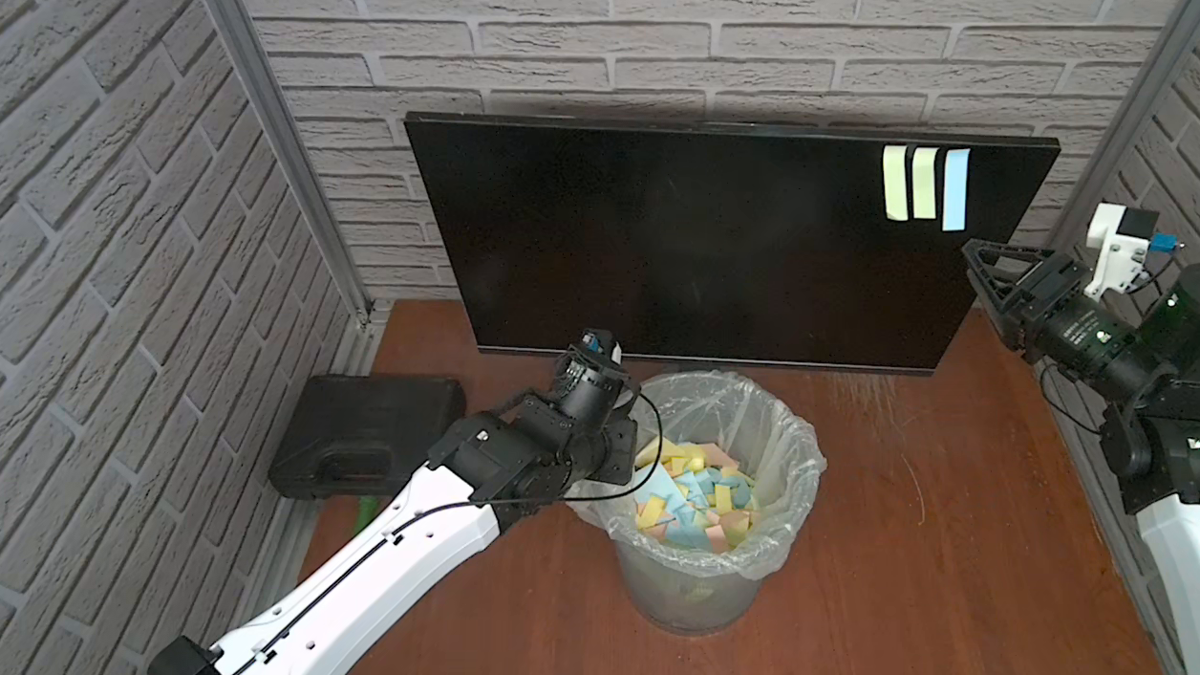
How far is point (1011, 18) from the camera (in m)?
0.883
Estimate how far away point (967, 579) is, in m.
0.923
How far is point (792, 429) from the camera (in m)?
0.749
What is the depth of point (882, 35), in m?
0.897
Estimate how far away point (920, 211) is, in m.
0.641
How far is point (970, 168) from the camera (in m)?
0.645
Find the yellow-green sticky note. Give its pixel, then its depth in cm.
(923, 162), 65.1 cm
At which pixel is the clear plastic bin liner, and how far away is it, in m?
(721, 484), 0.901 m
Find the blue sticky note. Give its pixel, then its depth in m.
(956, 160), 0.647 m
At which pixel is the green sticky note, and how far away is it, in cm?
(893, 157), 64.7 cm
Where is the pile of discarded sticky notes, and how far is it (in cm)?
(693, 493), 85.5 cm
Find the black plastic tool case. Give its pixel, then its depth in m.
(338, 444), 0.960 m
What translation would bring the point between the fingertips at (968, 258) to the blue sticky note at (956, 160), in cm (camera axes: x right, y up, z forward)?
-1.1, 9.2, 0.0
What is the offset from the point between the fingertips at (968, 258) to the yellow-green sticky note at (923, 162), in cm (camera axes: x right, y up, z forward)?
-4.0, 9.1, 0.4
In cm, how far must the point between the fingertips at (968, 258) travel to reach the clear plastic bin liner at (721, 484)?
41.2
